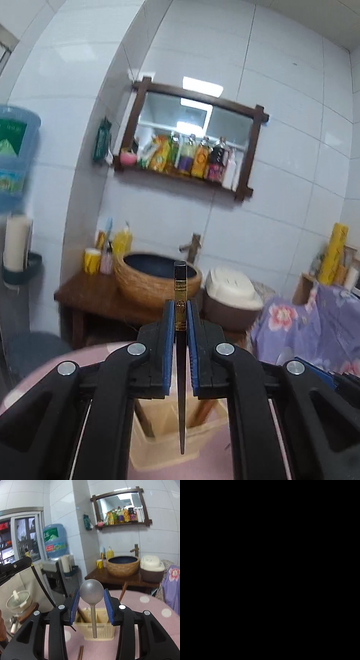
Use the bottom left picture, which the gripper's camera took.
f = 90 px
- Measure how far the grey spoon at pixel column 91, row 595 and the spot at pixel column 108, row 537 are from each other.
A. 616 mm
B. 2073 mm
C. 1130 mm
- C.
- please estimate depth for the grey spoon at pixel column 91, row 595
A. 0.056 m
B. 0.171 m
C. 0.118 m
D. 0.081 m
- C.
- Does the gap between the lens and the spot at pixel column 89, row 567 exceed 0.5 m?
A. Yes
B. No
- A.
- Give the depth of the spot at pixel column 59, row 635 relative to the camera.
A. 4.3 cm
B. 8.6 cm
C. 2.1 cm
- A.
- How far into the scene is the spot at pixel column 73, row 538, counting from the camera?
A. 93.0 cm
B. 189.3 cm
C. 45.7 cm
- A.
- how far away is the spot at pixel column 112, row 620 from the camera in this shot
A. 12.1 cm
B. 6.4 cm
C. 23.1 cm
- B.
